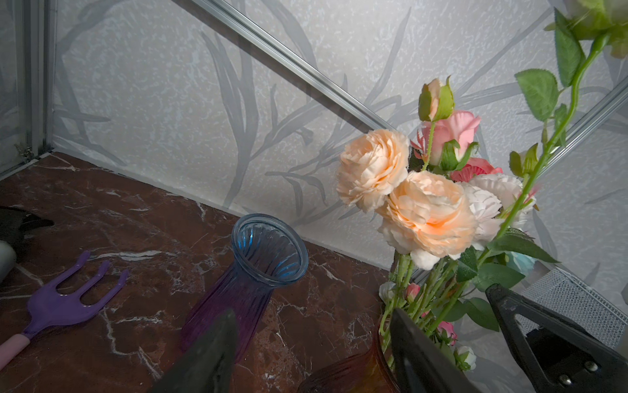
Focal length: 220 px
Question: When the red vase at pixel (360,374) is pulled away from the purple hand rake at pixel (55,308), which side of the red vase at pixel (360,374) goes first, right or left?
Answer: Right

Question: If the purple hand rake at pixel (55,308) is the target, is a rightward correction in the camera view the wrong move?
Answer: Yes

